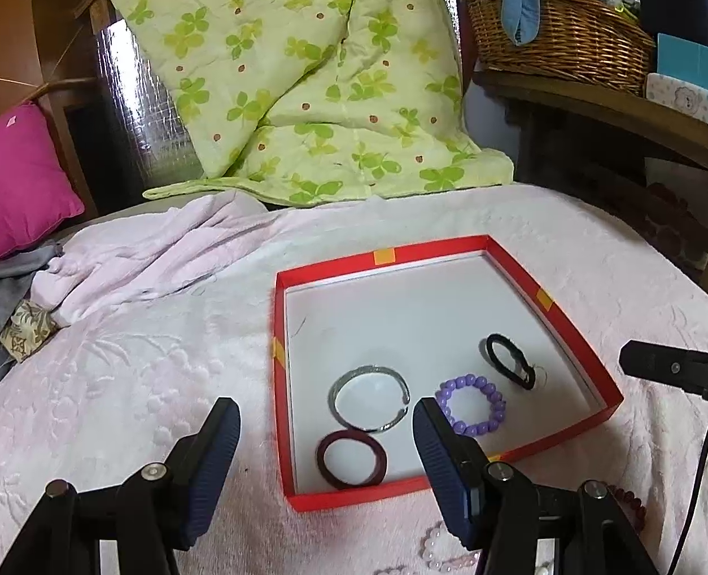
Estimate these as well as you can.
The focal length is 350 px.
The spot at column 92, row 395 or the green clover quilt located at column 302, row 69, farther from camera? The green clover quilt located at column 302, row 69
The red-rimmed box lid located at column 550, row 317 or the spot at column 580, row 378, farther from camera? The red-rimmed box lid located at column 550, row 317
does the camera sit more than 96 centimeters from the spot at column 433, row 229 No
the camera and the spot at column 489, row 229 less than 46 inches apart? Yes
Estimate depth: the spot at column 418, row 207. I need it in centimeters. Approx. 59.3 centimeters
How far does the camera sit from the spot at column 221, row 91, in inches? Approx. 28.0 inches
